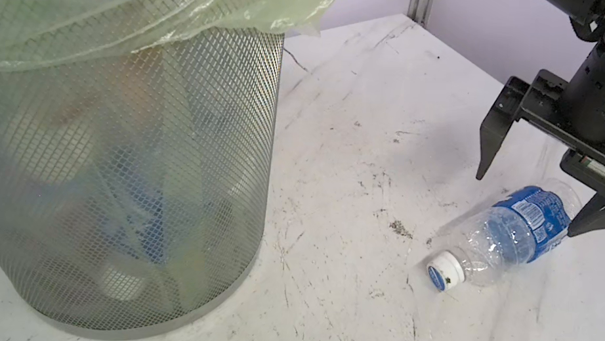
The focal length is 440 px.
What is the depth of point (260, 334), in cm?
37.2
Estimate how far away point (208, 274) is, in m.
0.340
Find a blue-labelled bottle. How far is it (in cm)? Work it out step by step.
Position in the image: (518, 225)
Edges: (427, 271), (564, 208)
Size in pixels = √((564 - 427)² + (271 - 208)²) = 151 px
Actual size ≈ 14.8 cm
Depth = focal length × actual size / size in pixels = 440 × 14.8 / 151 = 43.1 cm
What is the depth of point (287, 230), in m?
0.453
